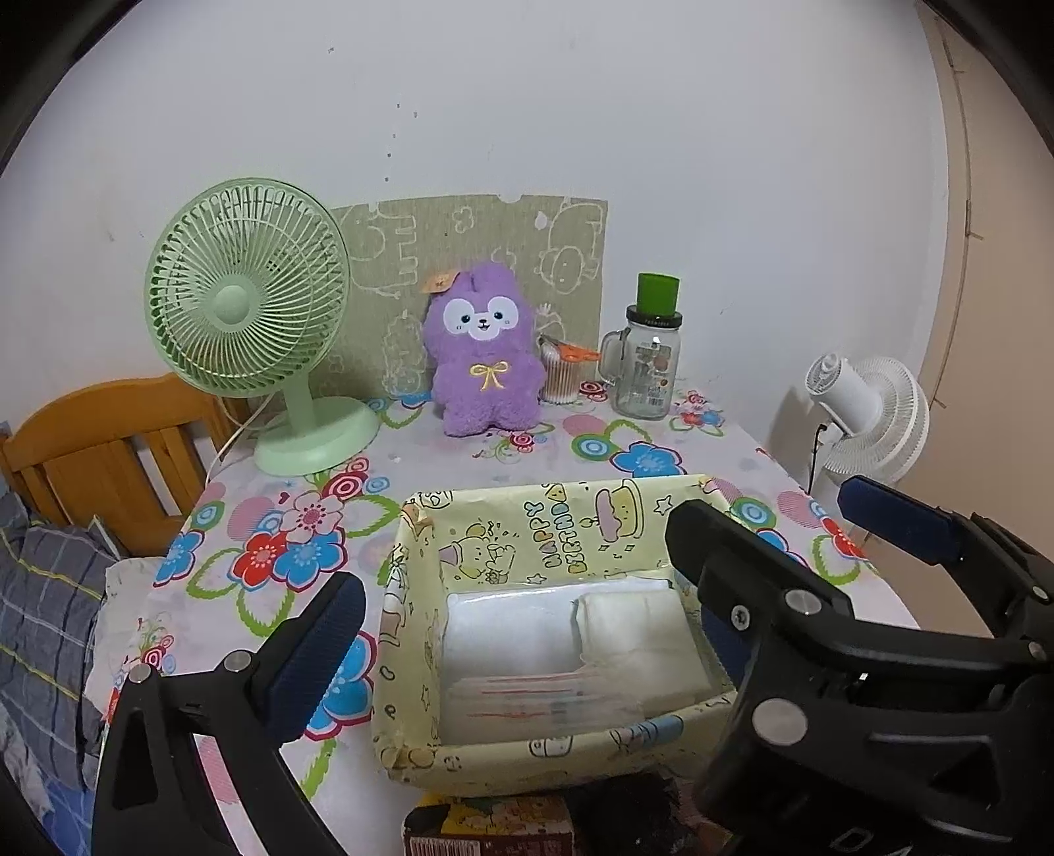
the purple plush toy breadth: 12.2 cm
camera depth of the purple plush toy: 45.4 cm
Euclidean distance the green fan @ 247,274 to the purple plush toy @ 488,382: 28.5 cm
